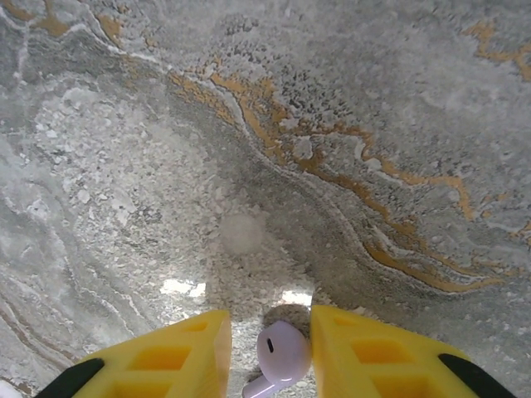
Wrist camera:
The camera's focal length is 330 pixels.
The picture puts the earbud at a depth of 0.089 m.
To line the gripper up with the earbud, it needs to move 0.004 m right.
